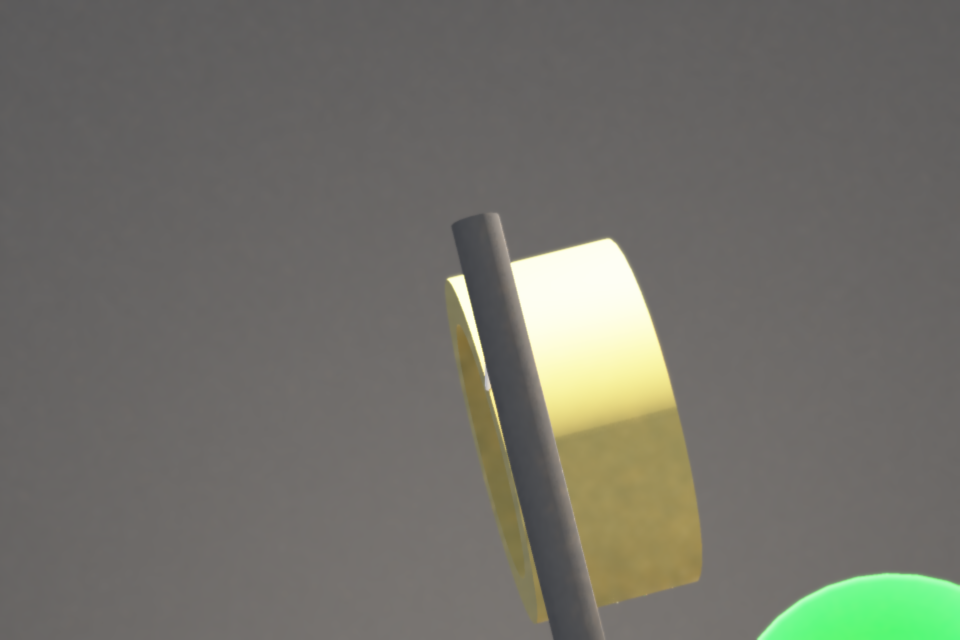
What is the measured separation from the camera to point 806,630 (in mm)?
1038

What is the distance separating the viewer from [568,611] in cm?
58.6

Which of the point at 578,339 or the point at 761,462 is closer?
the point at 578,339

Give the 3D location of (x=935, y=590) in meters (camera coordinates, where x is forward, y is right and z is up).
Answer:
(1.040, 0.187, -0.111)

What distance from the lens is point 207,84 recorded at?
1.852 m

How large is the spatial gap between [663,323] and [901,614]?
29.07 inches

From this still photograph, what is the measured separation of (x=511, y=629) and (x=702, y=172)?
366mm

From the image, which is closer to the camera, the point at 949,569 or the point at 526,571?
the point at 526,571

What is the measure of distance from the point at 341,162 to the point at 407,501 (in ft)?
0.865

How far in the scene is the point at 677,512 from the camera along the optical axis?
692mm

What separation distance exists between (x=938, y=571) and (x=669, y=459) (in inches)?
41.30

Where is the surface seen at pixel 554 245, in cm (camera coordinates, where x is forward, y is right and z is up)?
(179.6, 5.3, 5.3)

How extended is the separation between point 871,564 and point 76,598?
534 mm

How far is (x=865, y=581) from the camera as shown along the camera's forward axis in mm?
1041

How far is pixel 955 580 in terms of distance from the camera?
5.551 ft

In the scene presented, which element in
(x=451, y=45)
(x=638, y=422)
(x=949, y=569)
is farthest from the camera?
(x=451, y=45)

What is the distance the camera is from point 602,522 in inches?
27.10

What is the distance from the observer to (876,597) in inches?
41.02

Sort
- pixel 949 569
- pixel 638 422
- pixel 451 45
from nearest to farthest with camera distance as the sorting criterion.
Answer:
1. pixel 638 422
2. pixel 949 569
3. pixel 451 45

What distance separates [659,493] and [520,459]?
10.4 cm

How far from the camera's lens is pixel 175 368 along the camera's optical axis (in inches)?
69.41

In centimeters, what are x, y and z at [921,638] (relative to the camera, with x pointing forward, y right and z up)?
(104.3, 18.2, -13.1)
